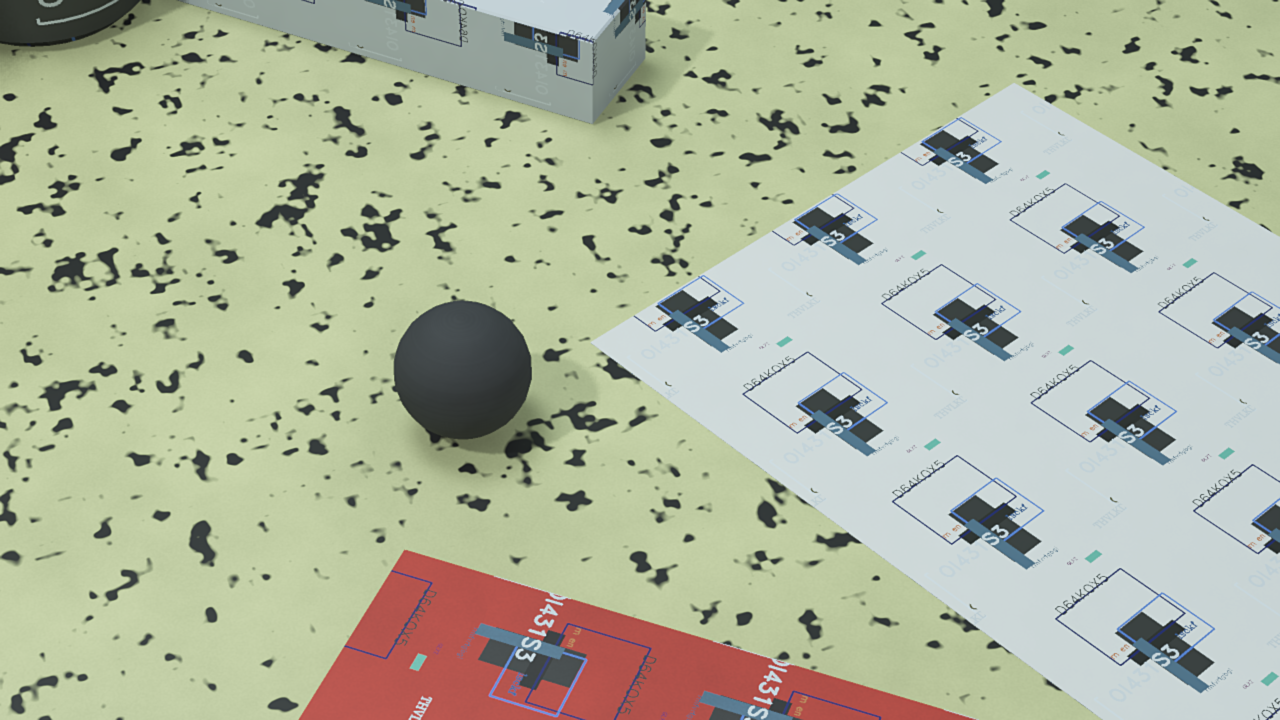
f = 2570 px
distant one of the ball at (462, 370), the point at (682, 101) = the point at (682, 101)
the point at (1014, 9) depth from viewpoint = 98 centimeters
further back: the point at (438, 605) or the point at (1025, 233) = the point at (1025, 233)
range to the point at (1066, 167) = 91 centimeters
